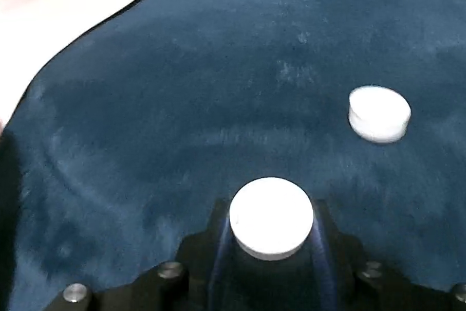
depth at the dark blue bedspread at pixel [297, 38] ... 0.214 metres.
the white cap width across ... 0.031 metres.
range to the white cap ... 0.110 metres.
